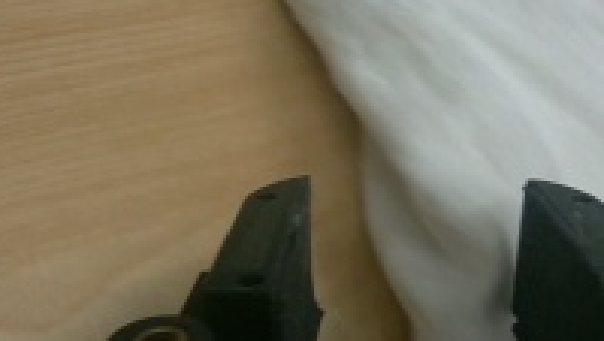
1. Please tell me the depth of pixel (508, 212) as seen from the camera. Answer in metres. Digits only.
0.131
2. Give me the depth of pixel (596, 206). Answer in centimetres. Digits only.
9.2
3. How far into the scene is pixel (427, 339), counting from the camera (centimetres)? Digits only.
11.3
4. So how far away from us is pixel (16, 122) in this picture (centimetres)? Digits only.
15.5
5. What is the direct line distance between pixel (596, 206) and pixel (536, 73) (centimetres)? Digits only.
9.1
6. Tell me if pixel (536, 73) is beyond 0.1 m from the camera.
Yes.
